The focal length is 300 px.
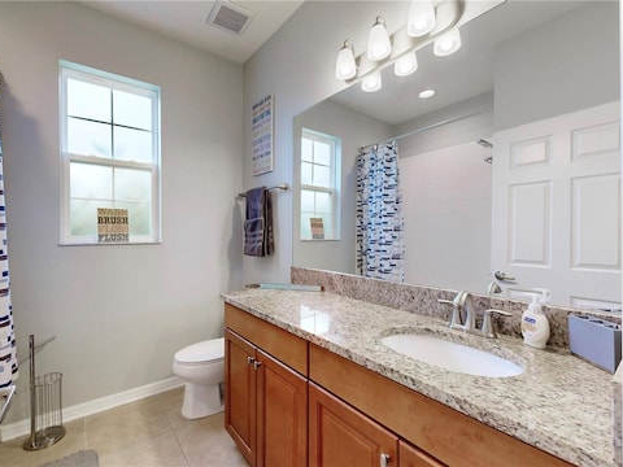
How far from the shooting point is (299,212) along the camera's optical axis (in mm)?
2032

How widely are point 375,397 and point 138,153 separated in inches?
88.5

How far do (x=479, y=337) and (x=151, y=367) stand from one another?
7.13 feet

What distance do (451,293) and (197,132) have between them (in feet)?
6.98

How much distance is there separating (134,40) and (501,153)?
2427mm

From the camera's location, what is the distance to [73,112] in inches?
74.3

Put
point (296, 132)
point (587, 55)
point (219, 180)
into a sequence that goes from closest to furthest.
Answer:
point (587, 55), point (296, 132), point (219, 180)

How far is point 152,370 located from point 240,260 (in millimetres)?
1083

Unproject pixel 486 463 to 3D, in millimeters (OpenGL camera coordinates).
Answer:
(354, -476, -659)

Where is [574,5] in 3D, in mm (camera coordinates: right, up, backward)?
(786, 692, -993)

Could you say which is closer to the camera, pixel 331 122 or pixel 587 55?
pixel 587 55

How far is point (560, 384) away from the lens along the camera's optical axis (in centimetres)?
78

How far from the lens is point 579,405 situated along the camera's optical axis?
0.68m

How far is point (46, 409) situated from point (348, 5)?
9.87ft

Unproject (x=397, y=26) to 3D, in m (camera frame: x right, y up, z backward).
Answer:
(0.40, 0.99, -1.47)

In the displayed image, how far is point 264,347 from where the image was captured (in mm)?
1331

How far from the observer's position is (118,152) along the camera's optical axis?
207 cm

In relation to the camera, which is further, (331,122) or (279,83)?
(279,83)

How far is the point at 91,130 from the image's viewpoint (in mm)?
1962

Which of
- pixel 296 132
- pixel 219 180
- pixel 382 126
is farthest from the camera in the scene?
pixel 219 180

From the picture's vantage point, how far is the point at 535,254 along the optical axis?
1.09m

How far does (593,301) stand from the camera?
0.99 m
